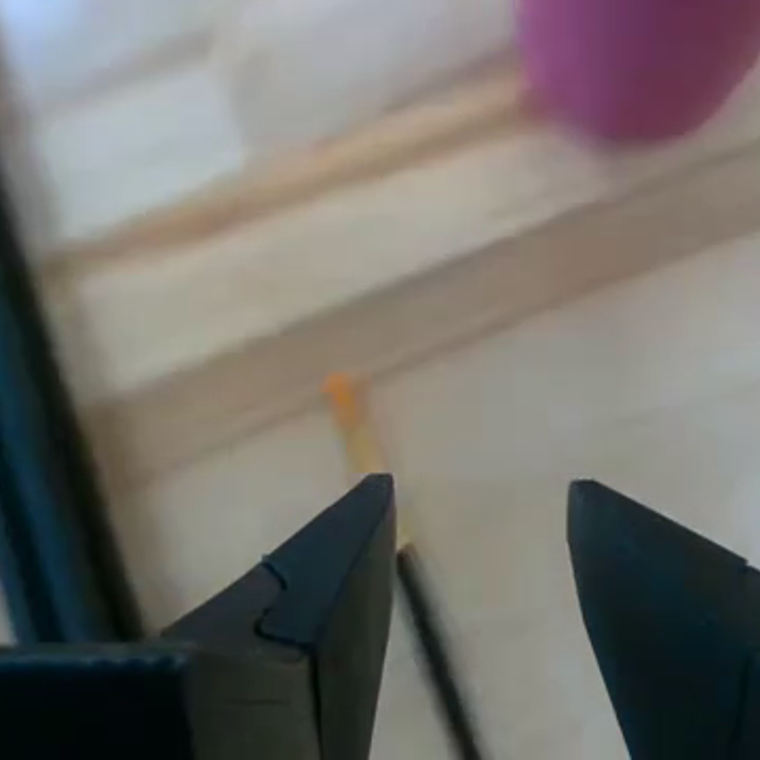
Determine, in the wrist camera frame, whether the TCP must shift up or down to point straight at the magenta bottle.
Up

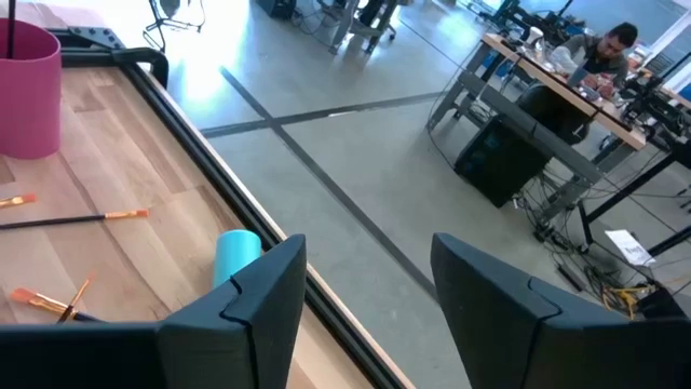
Determine, in the wrist camera frame, whether the TCP must shift up or down to point straight at the pink cup.
Up

